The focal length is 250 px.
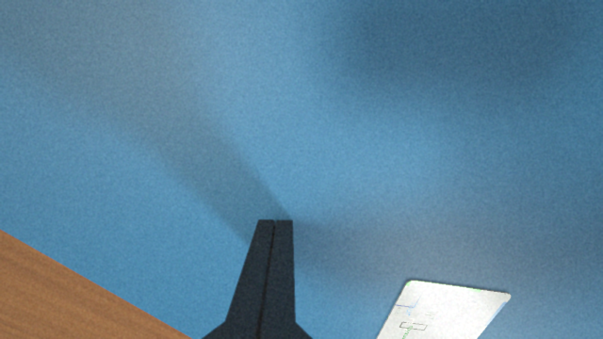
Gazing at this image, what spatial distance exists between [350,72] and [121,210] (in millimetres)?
105

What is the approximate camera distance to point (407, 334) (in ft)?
0.45

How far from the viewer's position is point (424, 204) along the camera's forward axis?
99mm

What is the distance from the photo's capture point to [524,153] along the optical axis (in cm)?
8.9

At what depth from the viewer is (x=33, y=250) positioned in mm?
116

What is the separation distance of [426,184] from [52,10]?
0.13 m

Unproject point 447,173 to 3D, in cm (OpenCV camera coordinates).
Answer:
(5.5, 0.2, 9.3)

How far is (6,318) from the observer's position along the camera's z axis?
5.50 inches

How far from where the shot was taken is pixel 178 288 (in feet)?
0.40

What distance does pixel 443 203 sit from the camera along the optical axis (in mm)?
99

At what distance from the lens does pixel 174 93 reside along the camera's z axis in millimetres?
81

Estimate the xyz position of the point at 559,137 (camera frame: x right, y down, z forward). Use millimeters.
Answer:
(90, -11, 86)

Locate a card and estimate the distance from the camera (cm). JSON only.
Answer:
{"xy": [441, 312], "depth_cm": 12.8}

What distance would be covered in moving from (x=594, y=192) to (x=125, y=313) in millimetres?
226
